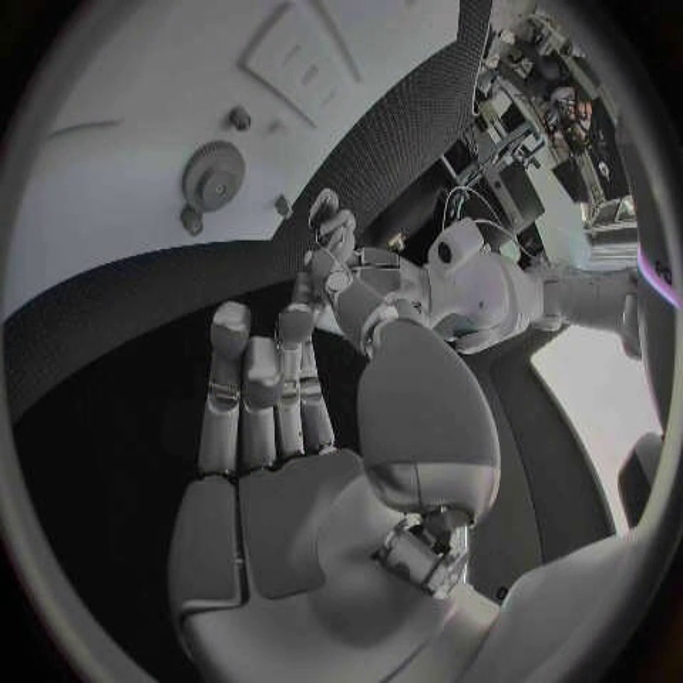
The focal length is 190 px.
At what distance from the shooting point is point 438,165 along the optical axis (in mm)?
820

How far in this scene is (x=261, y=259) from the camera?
1.118 feet

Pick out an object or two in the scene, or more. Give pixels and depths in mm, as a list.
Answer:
- board [215,174]: 118 mm

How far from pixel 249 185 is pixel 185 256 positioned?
0.11 meters

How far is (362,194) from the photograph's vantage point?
39.4 cm

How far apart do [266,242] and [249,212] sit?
9.6cm

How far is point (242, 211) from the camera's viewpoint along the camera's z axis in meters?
0.20

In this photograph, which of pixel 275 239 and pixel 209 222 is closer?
pixel 209 222

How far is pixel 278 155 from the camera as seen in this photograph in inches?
6.64

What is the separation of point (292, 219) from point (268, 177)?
0.389ft

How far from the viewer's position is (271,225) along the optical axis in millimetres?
266

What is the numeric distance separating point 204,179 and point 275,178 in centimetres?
10.0

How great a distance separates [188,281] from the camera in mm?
222

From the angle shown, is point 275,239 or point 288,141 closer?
point 288,141

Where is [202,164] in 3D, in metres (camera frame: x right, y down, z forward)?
(-0.110, -0.116, 0.109)

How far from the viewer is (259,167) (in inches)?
6.49

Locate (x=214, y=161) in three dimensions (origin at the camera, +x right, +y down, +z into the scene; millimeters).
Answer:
(-101, -119, 112)

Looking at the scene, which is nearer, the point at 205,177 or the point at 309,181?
the point at 205,177
